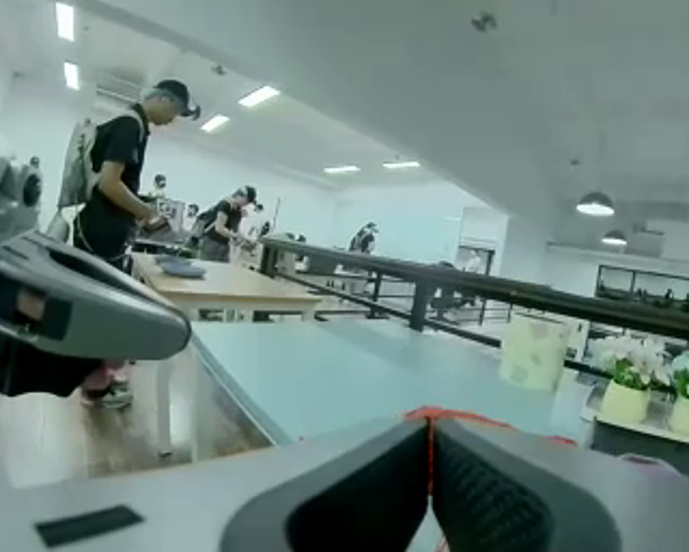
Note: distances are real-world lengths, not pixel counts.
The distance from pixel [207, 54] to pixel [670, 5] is 363cm.
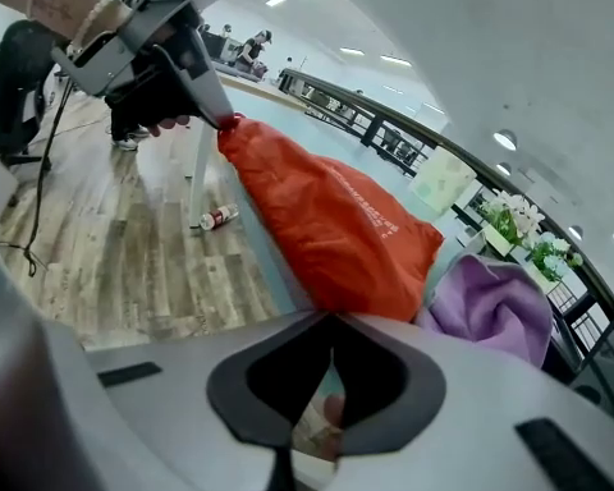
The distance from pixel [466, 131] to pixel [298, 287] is 601cm.
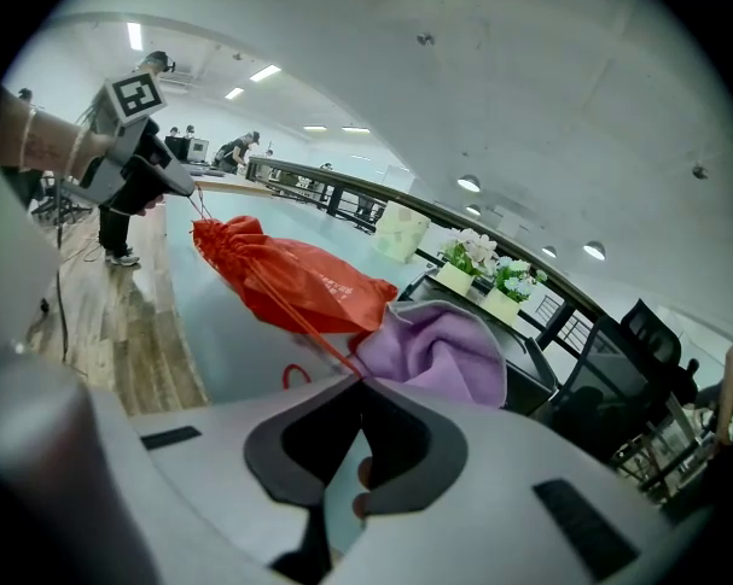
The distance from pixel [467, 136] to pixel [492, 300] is 434cm.
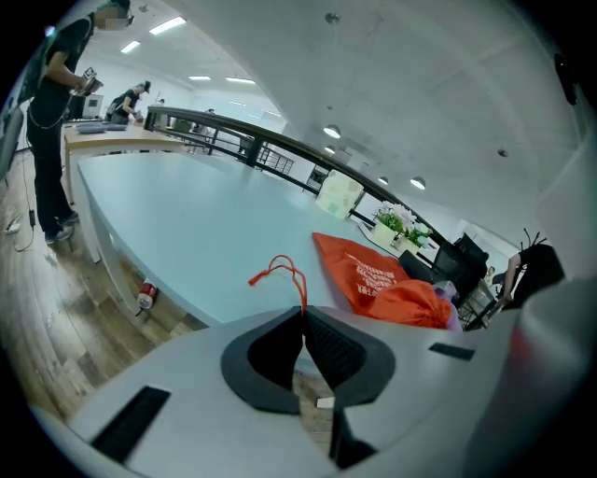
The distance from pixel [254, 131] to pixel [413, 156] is 506cm.
